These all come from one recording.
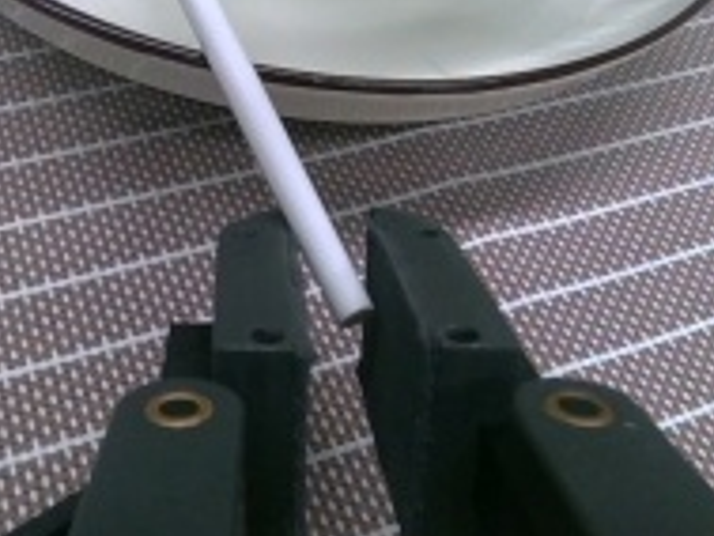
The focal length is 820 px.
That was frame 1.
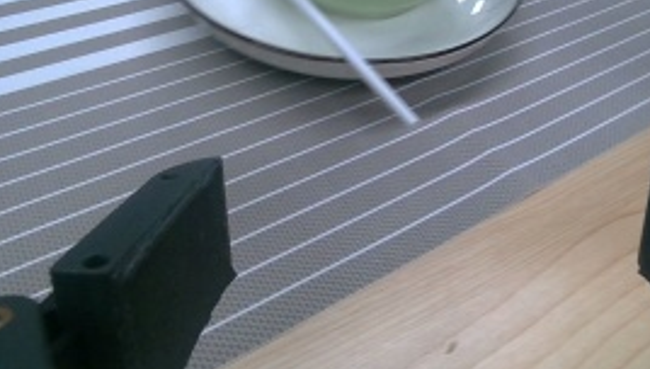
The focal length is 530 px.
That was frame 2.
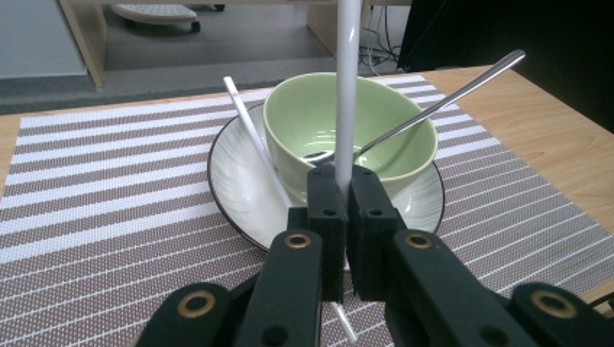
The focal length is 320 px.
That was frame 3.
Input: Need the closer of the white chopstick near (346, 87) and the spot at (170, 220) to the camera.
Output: The white chopstick near (346, 87).
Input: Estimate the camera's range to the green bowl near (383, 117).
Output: 259 millimeters.
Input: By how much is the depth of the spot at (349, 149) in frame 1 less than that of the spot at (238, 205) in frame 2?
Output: 52 millimeters.
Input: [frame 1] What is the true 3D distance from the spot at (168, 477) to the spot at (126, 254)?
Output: 73 millimeters.
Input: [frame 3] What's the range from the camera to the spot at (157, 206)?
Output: 231 millimeters.
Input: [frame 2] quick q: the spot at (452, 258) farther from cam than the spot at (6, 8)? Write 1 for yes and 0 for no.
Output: 0
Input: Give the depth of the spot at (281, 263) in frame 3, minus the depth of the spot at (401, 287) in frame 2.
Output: -118 millimeters.
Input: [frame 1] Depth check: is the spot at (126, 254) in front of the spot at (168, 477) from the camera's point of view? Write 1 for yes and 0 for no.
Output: 0
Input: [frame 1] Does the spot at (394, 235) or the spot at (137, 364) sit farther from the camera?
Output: The spot at (137, 364).
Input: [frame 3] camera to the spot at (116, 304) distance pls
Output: 182 millimeters.
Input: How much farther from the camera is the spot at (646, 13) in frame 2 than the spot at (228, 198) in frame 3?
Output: 69 millimeters.
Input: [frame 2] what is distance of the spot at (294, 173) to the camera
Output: 211 millimeters.
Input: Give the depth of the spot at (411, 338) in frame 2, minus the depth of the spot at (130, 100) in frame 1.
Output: 26 millimeters.
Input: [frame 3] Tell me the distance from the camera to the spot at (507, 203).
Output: 284 millimeters.
